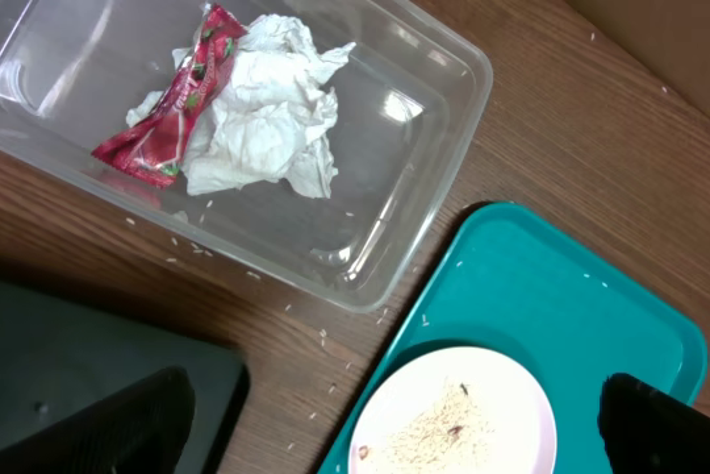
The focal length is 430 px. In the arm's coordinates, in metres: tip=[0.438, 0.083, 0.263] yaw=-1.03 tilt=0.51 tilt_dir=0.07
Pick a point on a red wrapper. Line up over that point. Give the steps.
Red wrapper: at (143, 152)
Where the gripper would land: (326, 289)
Gap right in the picture ≈ -0.121 m
Gap up in the picture ≈ 0.090 m
Picture right, in the arm's axes = (cos(yaw), sin(yaw)) = (cos(-1.03), sin(-1.03)) = (0.515, -0.857)
Picture up, in the arm's axes = (-sin(yaw), cos(yaw)) = (0.857, 0.515)
Move = gap right × picture right + gap up × picture up = -0.121 × (0.515, -0.857) + 0.090 × (0.857, 0.515) = (0.015, 0.150) m
Goal = tip + move = (0.438, 0.083) + (0.015, 0.150) = (0.453, 0.233) m
Length of the move = √(0.015² + 0.150²) = 0.151 m
Lined up before the move (within 0.02 m)? 0.151 ≥ 0.02, so no
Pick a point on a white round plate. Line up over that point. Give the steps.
White round plate: at (495, 377)
Where the gripper would land: (326, 289)
Gap right in the picture ≈ 0.156 m
Gap up in the picture ≈ -0.091 m
Picture right, in the arm's axes = (cos(yaw), sin(yaw)) = (cos(-1.03), sin(-1.03)) = (0.515, -0.857)
Picture up, in the arm's axes = (-sin(yaw), cos(yaw)) = (0.857, 0.515)
Move = gap right × picture right + gap up × picture up = 0.156 × (0.515, -0.857) + (-0.091) × (0.857, 0.515) = (0.002, -0.181) m
Goal = tip + move = (0.438, 0.083) + (0.002, -0.181) = (0.440, -0.098) m
Length of the move = √(0.002² + (-0.181)²) = 0.181 m
Lined up before the move (within 0.02 m)? 0.181 ≥ 0.02, so no
